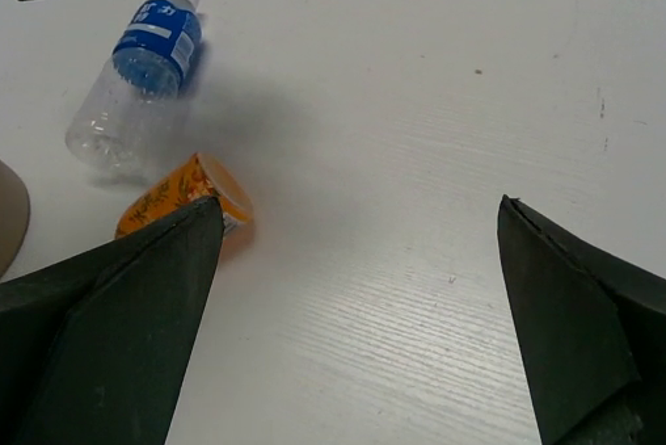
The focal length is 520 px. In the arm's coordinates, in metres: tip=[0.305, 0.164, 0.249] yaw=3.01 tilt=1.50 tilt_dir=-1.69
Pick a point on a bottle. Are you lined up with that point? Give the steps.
Bottle: at (125, 122)
Spot straight below the gripper: (408, 380)
Offset right in the image ≈ -0.262 m
Offset up in the image ≈ 0.226 m
Image right, in the arm's axes = (cos(yaw), sin(yaw)) = (cos(3.01), sin(3.01)) = (-0.991, 0.131)
Image up, in the arm's axes = (-sin(yaw), cos(yaw)) = (-0.131, -0.991)
Move = offset right * image right + offset up * image up = -0.262 * (-0.991, 0.131) + 0.226 * (-0.131, -0.991) = (0.230, -0.258) m
Target = tip + move = (0.305, 0.164) + (0.230, -0.258) = (0.535, -0.094) m
Distance to move = sqrt(0.230^2 + (-0.258)^2) = 0.346 m
Lined up (within 0.02 m)? 0.346 >= 0.02, so no
